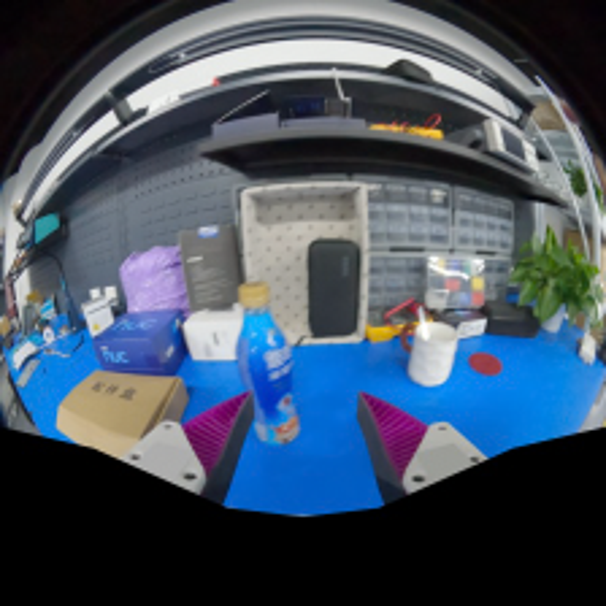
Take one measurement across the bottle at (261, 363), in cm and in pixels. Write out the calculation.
True span ≈ 5.4 cm
Endpoints: (239, 366), (290, 360)
Span in the image = sqrt((290 - 239)^2 + (366 - 360)^2) = 51 px
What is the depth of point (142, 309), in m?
0.522
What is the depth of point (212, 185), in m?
0.592
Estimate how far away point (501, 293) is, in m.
0.565
